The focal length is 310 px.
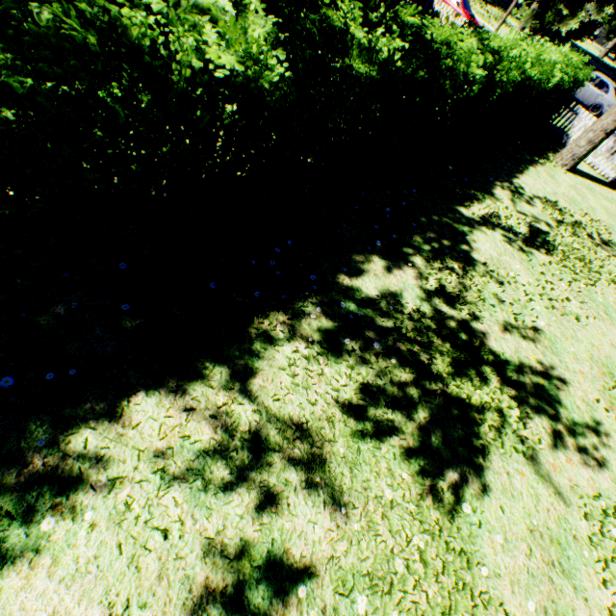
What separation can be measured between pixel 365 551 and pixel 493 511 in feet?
5.84

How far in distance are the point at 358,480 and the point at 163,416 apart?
2106mm

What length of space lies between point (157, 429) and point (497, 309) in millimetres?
5820

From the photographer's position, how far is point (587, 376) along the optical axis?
5.65 meters

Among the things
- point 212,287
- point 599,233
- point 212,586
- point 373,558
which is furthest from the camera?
point 599,233

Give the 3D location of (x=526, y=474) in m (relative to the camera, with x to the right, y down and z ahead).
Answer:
(2.91, 2.21, 4.10)

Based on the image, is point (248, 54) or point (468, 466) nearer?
point (248, 54)

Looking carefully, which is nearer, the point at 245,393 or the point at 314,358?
the point at 245,393

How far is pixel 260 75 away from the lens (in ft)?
9.11

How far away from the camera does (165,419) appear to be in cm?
297

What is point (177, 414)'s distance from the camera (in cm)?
303

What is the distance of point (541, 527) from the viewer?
3766mm

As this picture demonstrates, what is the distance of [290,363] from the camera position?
373cm

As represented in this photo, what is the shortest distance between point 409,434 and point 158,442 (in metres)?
2.82

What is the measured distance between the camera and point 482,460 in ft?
13.0

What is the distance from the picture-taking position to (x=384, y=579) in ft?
9.39

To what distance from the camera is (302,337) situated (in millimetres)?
3977

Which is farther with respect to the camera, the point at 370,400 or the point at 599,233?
the point at 599,233

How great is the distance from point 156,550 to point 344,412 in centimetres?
211

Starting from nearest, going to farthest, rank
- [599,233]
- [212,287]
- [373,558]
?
[373,558] < [212,287] < [599,233]

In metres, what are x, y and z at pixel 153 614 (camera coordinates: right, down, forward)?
(-1.15, 2.29, 2.30)

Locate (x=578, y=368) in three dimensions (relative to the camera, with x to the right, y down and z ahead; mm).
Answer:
(5014, 1113, 5699)

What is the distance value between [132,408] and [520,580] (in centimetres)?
448
